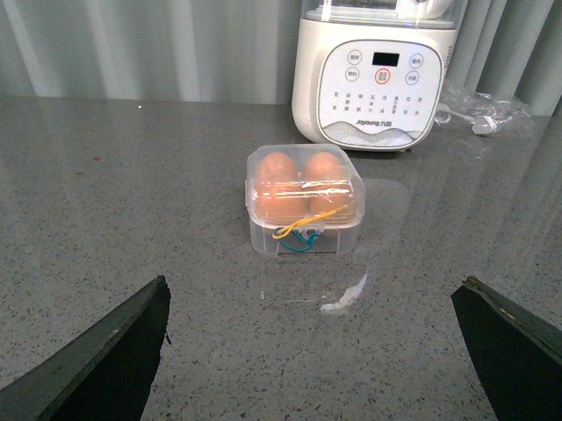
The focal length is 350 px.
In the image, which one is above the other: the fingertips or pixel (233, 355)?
the fingertips
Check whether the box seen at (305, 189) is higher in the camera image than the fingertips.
yes
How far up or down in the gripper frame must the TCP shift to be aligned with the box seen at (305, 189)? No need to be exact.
down by 2 inches
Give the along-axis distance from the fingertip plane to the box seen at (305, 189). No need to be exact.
~7 inches
